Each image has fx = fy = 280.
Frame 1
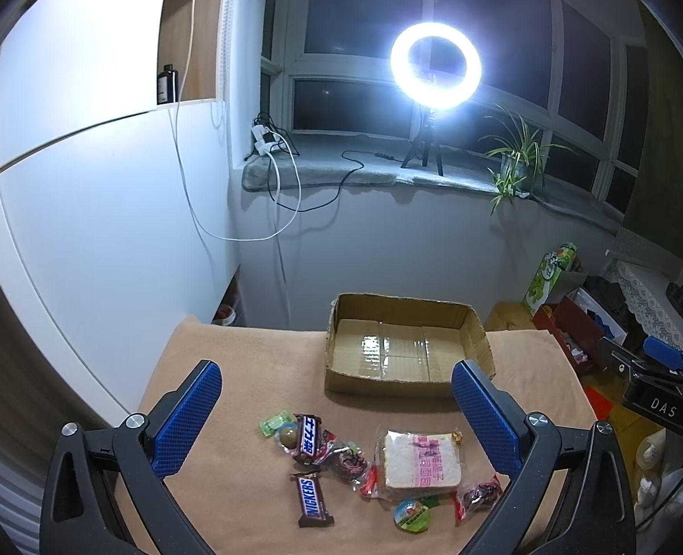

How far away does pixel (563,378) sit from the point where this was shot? ~15.4 inches
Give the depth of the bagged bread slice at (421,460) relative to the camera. ~10.5 inches
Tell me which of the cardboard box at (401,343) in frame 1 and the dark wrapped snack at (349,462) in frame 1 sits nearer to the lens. the dark wrapped snack
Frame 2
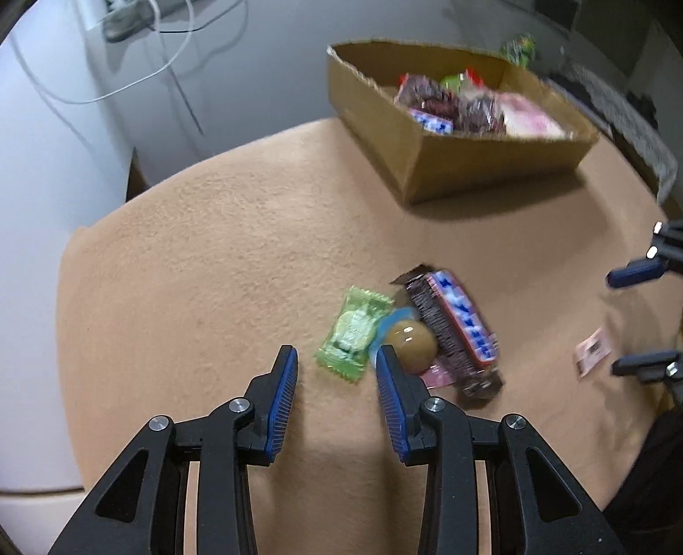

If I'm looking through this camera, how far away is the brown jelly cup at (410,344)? ~4.8 inches
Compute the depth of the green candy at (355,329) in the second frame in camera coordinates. ~5.3 inches
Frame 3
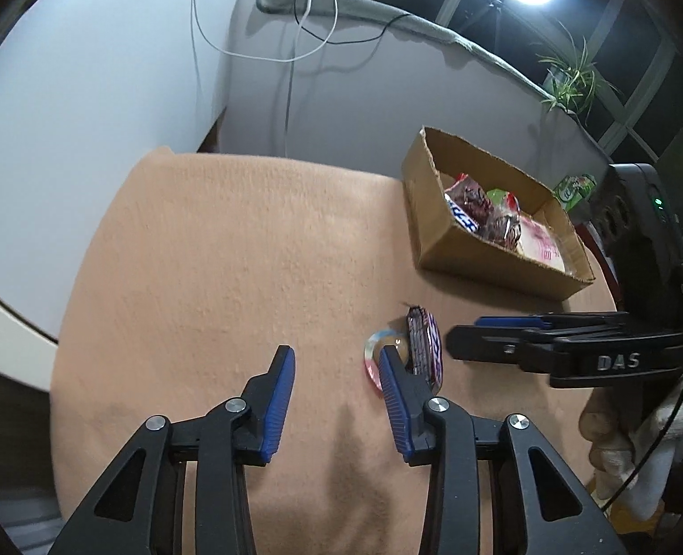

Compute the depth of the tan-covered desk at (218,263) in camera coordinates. ~7.5 inches
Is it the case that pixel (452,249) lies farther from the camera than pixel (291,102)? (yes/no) no
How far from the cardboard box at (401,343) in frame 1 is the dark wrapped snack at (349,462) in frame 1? ~9.3 inches
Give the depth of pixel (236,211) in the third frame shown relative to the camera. ~8.6 inches
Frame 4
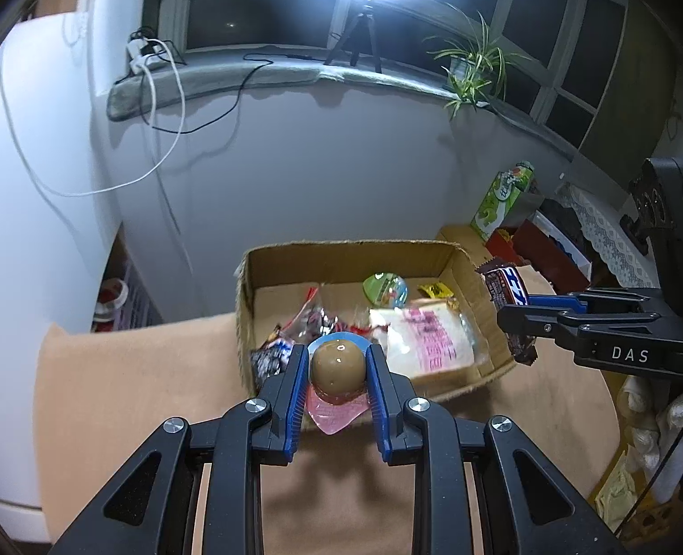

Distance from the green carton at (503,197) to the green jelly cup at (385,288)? ~29.2 inches
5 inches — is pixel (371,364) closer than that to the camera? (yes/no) yes
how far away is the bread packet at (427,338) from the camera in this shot ~9.6 inches
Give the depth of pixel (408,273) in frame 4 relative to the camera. ~13.2 inches
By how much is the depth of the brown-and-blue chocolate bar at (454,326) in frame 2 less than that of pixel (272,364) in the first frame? 11.9 inches
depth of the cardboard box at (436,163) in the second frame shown ~5.5 inches
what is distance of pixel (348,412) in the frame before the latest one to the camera ~6.4 inches
